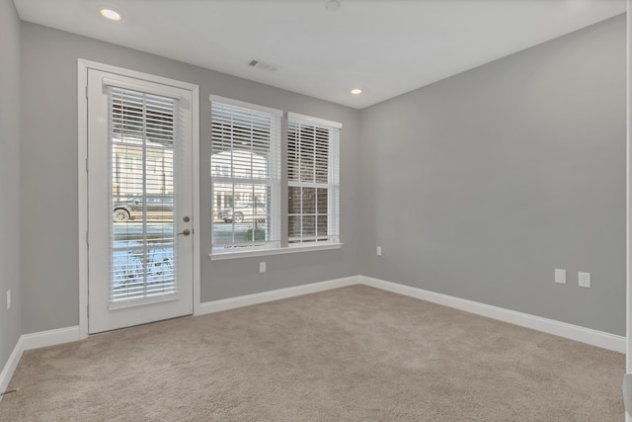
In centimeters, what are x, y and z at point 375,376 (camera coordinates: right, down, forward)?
(40, 111, 221)

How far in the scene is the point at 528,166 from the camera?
310 cm

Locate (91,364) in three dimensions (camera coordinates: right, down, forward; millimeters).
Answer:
(-1632, 1112, 2377)

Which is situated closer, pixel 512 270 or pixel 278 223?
pixel 512 270

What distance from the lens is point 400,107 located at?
4.32 metres

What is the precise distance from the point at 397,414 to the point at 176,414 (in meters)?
1.22

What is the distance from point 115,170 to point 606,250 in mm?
4258

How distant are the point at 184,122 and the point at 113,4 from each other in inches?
44.4

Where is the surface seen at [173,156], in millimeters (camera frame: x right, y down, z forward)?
(-1441, -549, 3305)

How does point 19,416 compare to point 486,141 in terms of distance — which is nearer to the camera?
point 19,416

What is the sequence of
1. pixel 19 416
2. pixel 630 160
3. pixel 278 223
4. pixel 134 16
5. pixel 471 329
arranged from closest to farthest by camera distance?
1. pixel 630 160
2. pixel 19 416
3. pixel 134 16
4. pixel 471 329
5. pixel 278 223

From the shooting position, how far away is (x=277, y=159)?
4074mm

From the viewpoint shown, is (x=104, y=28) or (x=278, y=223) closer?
(x=104, y=28)

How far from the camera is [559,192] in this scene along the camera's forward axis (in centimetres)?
290

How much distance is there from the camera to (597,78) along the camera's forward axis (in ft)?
8.82

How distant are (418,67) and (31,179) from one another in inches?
146

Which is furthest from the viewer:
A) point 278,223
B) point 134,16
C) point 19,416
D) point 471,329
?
point 278,223

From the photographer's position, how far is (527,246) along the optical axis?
3.12 m

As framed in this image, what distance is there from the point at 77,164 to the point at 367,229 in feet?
11.6

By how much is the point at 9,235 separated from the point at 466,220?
158 inches

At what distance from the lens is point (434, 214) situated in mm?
3943

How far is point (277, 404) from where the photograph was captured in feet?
6.22

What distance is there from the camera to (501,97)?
329 centimetres
